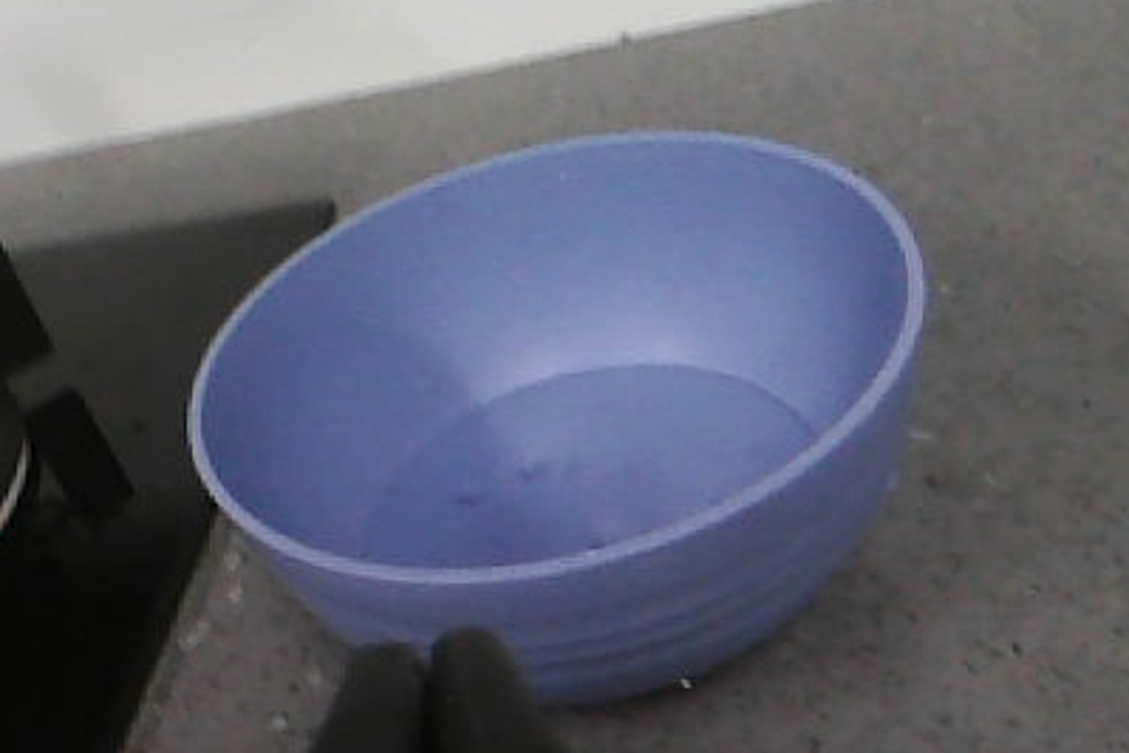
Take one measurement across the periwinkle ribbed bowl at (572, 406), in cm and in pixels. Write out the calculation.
Actual size: about 14.6 cm
Edge pixels: (210, 351), (898, 458)
Size in pixels = sqrt((898 - 210)^2 + (458 - 351)^2) = 696 px
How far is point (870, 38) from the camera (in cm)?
49.6
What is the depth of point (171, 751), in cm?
31.3
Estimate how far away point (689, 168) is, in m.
0.325
